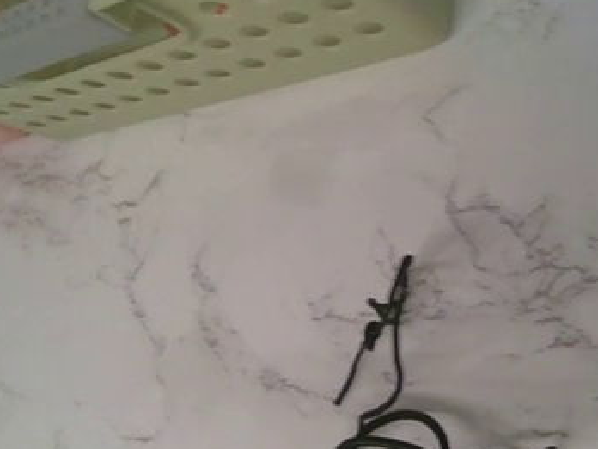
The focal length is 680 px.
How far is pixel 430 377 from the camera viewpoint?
18.3cm

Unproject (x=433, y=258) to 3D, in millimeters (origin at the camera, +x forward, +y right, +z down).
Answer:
(191, 39, 10)

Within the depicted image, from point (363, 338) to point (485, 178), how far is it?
5.9 cm

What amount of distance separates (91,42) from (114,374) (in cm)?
13.3

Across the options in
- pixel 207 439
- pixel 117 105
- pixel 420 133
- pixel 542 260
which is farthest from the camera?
pixel 117 105

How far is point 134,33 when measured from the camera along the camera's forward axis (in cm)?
20.7

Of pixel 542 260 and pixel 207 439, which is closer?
pixel 542 260

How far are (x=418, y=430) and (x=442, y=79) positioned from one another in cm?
10.3

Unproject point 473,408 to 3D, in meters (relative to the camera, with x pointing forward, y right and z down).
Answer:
(0.174, 0.046, 0.049)

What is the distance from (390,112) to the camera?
8.34 inches

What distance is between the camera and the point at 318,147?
22.7 centimetres

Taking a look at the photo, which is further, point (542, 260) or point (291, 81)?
point (291, 81)

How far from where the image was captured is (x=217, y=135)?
0.850ft

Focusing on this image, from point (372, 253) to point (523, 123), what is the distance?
5.8 centimetres

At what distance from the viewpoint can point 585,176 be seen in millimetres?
169

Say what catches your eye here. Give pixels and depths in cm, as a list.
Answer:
- green basket (256, 7): 18.5 cm

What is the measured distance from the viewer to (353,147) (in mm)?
218

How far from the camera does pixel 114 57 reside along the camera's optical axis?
0.220 metres
